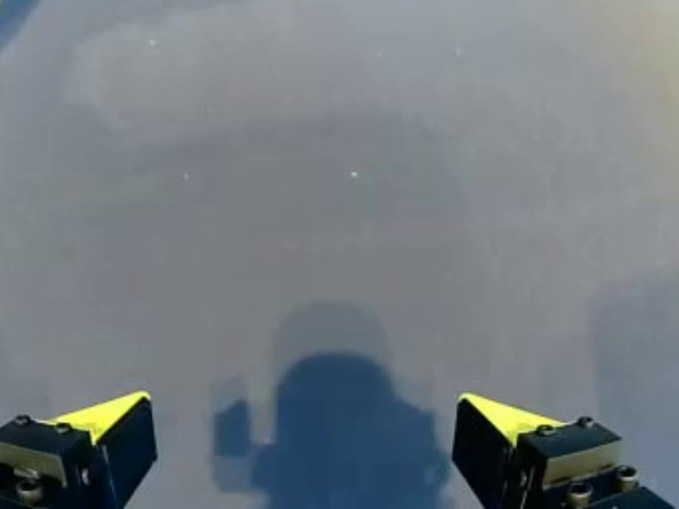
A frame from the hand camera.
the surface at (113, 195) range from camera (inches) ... 10.2
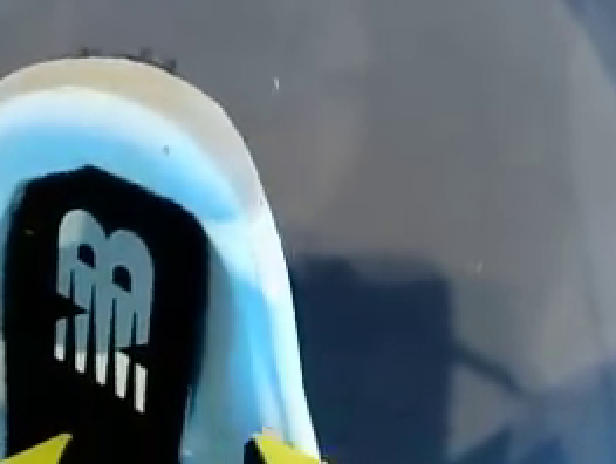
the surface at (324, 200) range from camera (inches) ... 7.8
